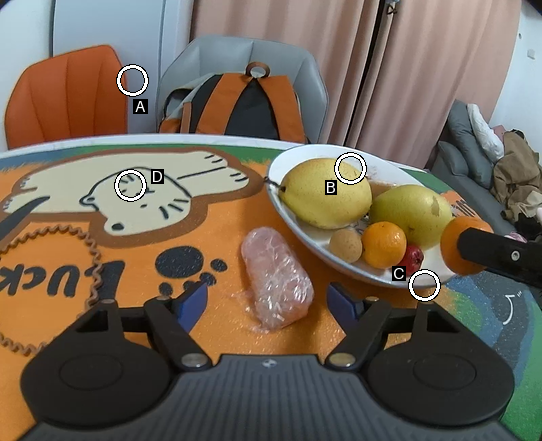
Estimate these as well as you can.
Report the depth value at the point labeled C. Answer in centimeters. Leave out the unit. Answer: 14.9
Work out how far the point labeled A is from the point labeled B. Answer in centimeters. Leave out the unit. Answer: 89.8
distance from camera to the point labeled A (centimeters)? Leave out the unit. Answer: 70.6
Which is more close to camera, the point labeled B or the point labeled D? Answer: point labeled B
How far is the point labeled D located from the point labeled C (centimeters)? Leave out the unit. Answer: 28.3
